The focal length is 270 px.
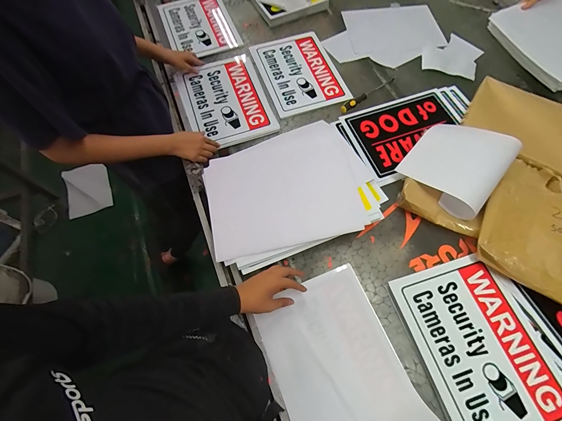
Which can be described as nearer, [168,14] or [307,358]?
[307,358]

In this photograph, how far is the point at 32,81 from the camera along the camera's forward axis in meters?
0.499

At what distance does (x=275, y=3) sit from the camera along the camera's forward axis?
1.086 m

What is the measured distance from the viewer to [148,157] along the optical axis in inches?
27.44

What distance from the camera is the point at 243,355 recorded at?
0.517 m

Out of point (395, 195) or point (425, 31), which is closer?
point (395, 195)

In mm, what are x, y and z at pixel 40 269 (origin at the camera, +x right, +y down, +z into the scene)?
(-1302, 321, 1480)

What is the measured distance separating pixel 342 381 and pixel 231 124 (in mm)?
747

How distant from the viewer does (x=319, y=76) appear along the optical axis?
940 mm

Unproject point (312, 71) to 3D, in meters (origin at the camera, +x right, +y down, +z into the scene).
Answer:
(0.110, -0.485, 0.950)

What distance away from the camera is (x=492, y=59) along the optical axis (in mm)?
971

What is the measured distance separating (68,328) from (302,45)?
1070 millimetres

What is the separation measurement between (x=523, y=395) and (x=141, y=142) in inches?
39.22

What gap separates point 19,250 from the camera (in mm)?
1554

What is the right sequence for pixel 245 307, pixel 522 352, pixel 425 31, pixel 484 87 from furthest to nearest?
pixel 425 31
pixel 484 87
pixel 522 352
pixel 245 307

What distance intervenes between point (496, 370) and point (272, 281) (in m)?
0.500

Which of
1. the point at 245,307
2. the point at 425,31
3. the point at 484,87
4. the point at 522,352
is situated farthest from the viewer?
the point at 425,31

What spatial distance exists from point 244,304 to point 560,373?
2.215 feet

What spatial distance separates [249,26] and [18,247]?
67.68 inches

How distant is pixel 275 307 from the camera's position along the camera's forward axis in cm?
55.8

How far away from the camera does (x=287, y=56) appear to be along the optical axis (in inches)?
38.87

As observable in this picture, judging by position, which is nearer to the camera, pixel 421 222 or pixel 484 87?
pixel 421 222

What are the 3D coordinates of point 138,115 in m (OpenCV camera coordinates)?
(-0.382, -0.254, 0.733)
